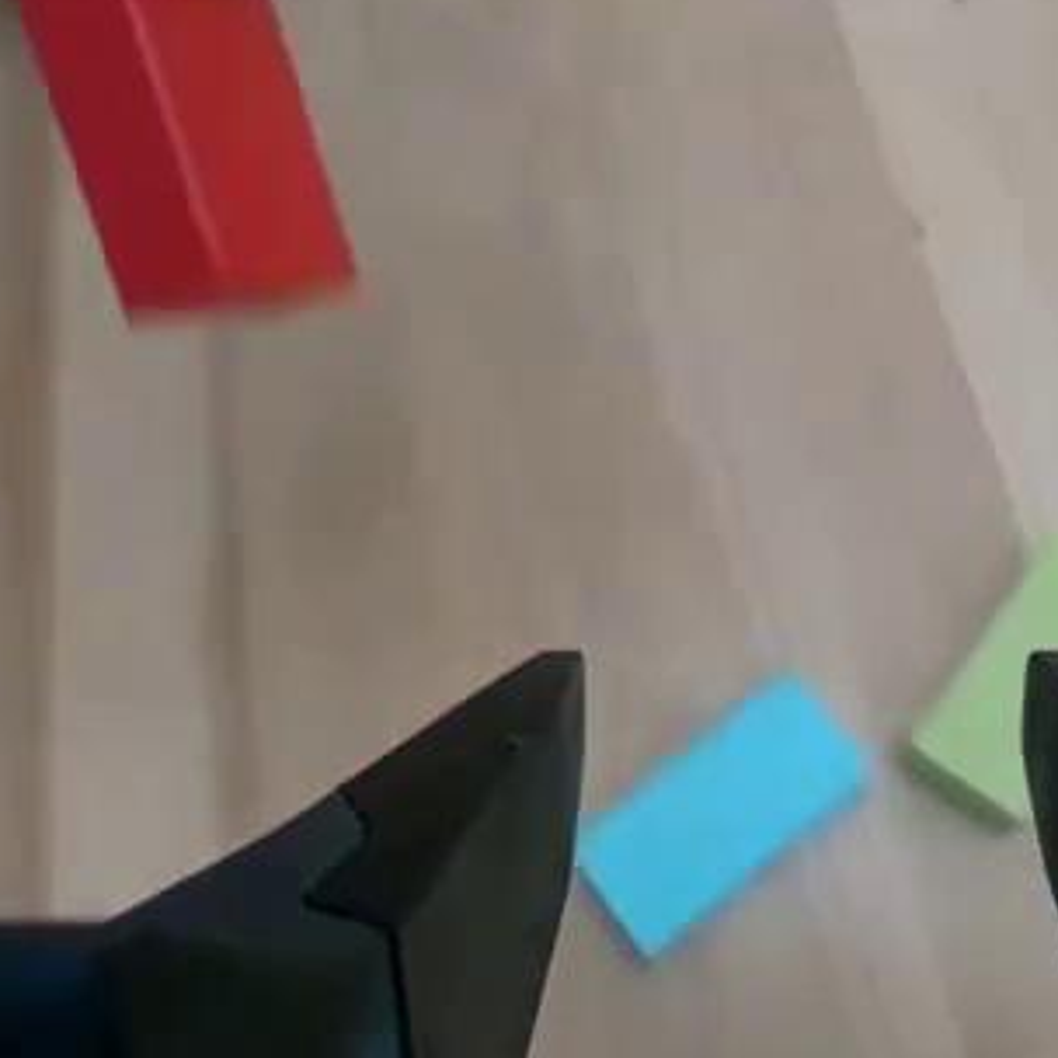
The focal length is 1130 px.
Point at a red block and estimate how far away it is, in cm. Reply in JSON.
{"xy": [168, 67], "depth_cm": 12.3}
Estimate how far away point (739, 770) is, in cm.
23.7
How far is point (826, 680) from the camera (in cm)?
25.8
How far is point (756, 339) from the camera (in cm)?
29.3
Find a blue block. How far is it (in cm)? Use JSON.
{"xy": [763, 781], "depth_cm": 23.6}
